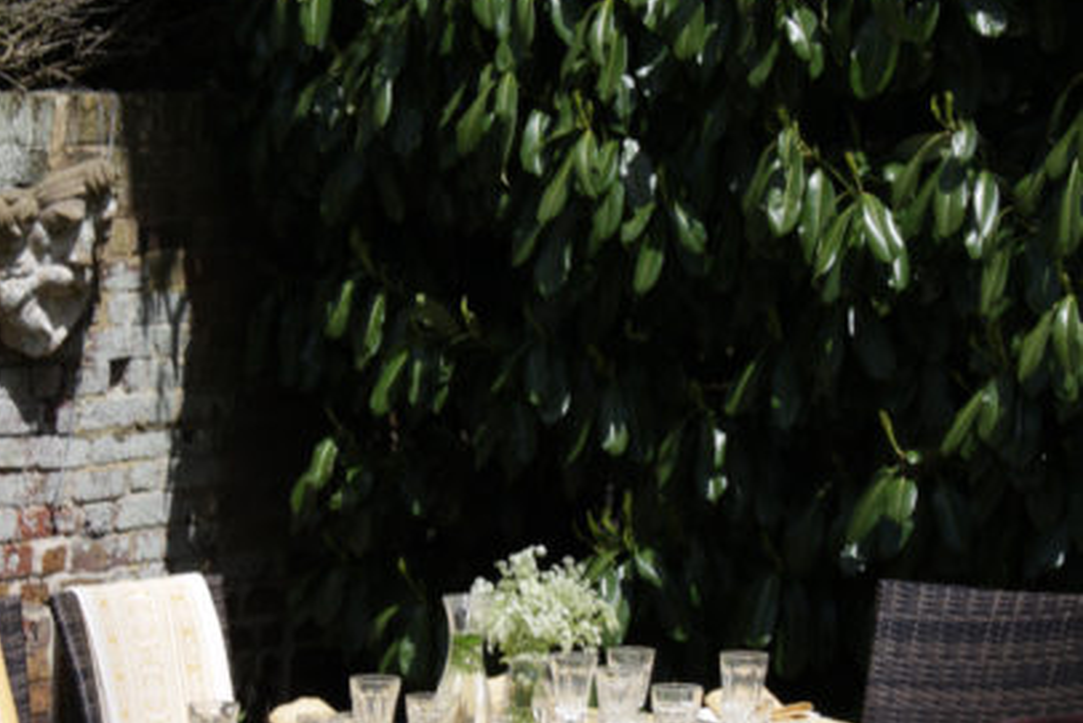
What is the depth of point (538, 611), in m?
6.761
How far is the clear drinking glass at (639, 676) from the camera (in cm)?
690.1
